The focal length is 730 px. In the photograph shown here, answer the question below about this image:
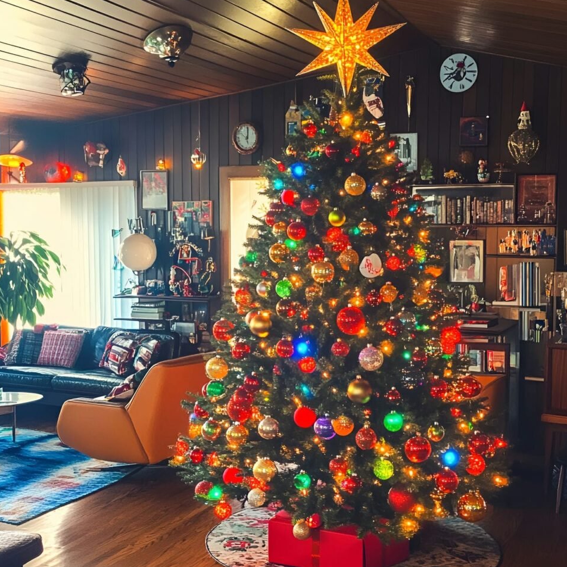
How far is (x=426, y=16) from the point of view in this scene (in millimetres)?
4838

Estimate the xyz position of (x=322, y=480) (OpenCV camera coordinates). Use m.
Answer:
(0.17, 0.88, 3.24)

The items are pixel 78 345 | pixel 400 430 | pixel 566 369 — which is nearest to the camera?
pixel 400 430

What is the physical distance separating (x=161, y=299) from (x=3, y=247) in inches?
68.6

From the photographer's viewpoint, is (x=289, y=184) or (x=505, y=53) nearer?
(x=289, y=184)

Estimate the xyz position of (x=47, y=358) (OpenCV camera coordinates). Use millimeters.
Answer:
(-2146, 681, 6651)

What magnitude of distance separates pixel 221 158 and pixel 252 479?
13.7 ft

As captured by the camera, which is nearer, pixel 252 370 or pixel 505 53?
pixel 252 370

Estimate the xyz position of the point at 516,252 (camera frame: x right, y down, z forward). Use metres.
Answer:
(1.85, -0.25, 5.77)

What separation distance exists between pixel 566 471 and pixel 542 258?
6.18ft

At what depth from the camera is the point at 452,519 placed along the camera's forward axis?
3.88 meters

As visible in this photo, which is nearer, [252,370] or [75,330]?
[252,370]

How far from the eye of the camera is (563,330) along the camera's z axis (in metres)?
5.04

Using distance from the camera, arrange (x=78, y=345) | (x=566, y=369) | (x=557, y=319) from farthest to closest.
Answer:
1. (x=78, y=345)
2. (x=557, y=319)
3. (x=566, y=369)

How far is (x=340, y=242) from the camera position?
3178 mm

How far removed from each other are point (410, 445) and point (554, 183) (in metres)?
3.36

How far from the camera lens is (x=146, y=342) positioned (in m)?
6.12

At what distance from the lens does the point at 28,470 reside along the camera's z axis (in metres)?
4.73

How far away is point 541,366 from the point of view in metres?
5.75

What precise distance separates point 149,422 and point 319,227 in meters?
1.81

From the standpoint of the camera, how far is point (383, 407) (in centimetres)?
319

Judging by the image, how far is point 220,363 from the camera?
11.2 ft

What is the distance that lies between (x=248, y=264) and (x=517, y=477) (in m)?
2.37
